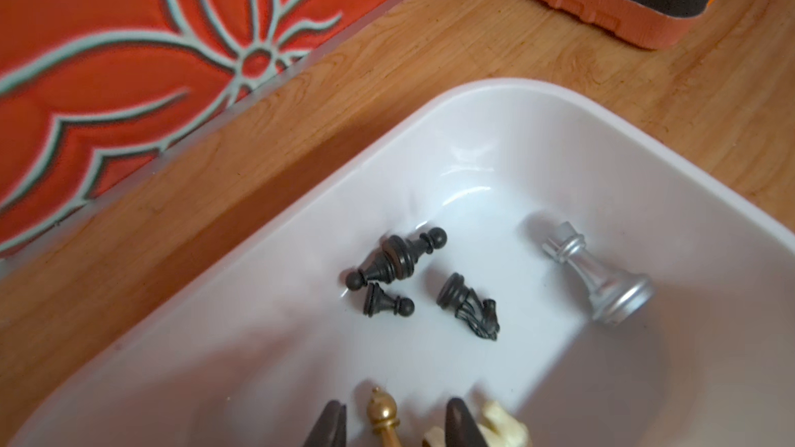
(1) Toward which side of the picture must the cream knight at pixel column 506, row 438 be pushed to come into line with the gripper?
Solution: left
(2) Based on this camera view, which vertical direction (down or up) decreases the gripper's distance from the cream knight at pixel column 506, row 438?
Solution: down
(3) Hey, how would you shift the cream knight at pixel column 506, row 438 so it ends up where the black knight at pixel column 469, row 305 is? Use the camera's left/right, up/down and forward/back. Use inches. Round it. Positive means right and up and forward.
Solution: 0, 2, 1
